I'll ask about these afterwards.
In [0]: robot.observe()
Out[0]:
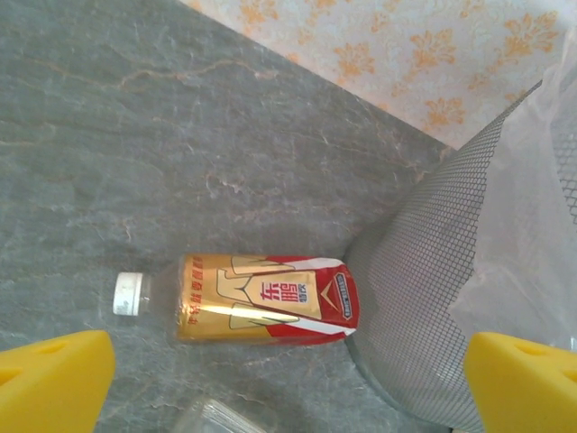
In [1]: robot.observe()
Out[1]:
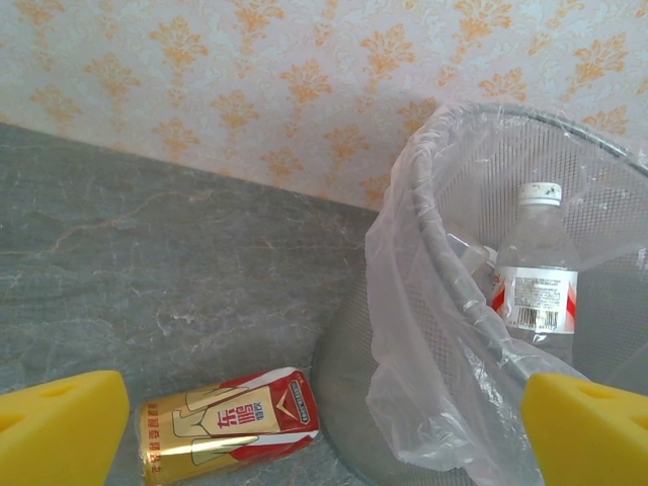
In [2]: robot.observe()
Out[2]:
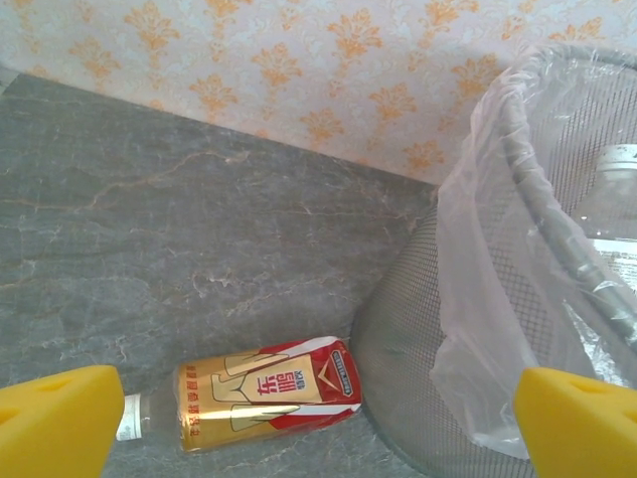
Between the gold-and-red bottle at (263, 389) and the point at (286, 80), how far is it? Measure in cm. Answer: 34.5
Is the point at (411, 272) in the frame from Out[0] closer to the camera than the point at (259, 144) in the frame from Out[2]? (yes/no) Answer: yes
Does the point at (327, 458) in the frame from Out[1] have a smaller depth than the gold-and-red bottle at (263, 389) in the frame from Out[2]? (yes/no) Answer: no
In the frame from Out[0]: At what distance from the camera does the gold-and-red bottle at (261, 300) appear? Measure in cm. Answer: 25.5
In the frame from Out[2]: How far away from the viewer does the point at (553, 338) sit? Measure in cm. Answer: 15.0
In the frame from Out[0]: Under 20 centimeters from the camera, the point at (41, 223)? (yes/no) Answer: no
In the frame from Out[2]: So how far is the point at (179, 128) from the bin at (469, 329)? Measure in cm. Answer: 43.1
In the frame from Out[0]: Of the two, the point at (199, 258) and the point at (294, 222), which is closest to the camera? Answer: point at (199, 258)
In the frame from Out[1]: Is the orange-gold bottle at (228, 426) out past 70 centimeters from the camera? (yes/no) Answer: no
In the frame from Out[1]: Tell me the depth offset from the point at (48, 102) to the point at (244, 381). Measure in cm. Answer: -14.0
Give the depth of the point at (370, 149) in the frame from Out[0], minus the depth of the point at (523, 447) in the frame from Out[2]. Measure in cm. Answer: 28.3
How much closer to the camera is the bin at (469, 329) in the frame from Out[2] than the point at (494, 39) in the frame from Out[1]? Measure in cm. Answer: 21.8
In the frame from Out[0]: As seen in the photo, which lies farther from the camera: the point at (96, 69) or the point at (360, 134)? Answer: point at (360, 134)
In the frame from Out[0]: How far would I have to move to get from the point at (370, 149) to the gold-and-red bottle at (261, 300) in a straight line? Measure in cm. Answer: 27.7
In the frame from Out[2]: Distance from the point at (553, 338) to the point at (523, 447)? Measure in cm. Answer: 5.6
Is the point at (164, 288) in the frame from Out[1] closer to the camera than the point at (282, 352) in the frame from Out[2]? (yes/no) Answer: no
